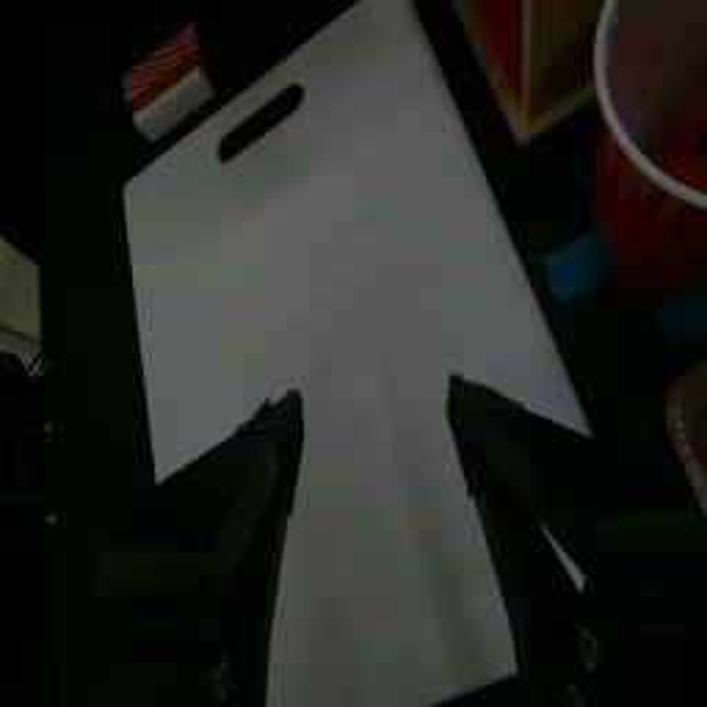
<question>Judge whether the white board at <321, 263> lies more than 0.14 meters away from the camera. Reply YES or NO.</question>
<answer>YES</answer>
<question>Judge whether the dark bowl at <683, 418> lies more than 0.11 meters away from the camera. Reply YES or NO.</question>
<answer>YES</answer>
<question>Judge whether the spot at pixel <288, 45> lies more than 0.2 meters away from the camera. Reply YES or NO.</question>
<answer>YES</answer>
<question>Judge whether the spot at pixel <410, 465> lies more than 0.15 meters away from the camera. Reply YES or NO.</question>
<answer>YES</answer>
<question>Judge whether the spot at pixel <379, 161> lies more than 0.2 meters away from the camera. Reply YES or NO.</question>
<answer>YES</answer>
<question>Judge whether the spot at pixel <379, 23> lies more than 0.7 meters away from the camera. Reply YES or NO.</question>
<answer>NO</answer>
